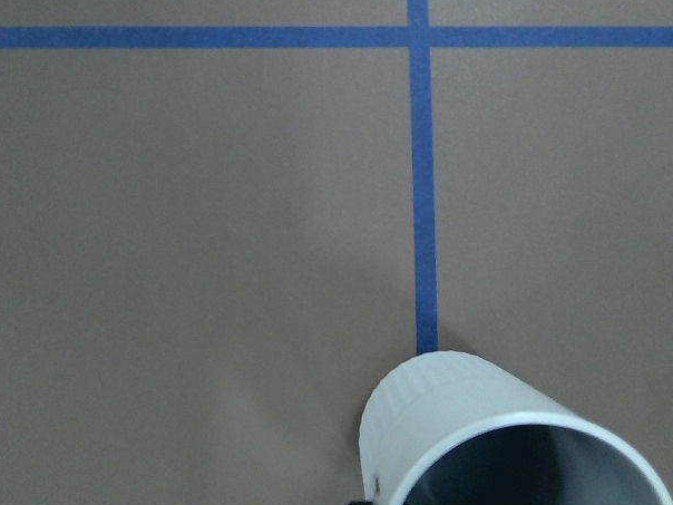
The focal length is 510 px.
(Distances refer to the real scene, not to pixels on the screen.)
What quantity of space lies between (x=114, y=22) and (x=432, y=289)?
0.617ft

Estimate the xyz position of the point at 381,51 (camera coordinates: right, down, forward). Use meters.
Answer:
(0.021, -0.092, 0.237)

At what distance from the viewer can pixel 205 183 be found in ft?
0.761

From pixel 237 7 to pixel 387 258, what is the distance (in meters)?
0.133

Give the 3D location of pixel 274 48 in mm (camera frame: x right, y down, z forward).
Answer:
(-28, -93, 235)

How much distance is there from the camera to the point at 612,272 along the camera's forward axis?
0.787 ft

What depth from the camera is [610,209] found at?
24.1 centimetres

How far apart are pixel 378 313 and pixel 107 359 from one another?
0.122m

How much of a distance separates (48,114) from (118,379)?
4.81 inches

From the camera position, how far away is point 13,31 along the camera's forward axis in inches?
9.02

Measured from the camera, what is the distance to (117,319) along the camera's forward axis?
22.8 cm

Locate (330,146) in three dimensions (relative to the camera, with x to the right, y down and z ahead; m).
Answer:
(-0.003, -0.048, 0.235)

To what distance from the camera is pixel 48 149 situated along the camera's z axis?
0.229 meters

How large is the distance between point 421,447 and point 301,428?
0.097 meters

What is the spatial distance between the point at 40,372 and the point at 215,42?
16.6 cm

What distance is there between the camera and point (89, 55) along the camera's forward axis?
0.231m

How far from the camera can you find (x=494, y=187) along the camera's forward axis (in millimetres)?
238

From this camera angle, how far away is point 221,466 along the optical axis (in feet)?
0.751
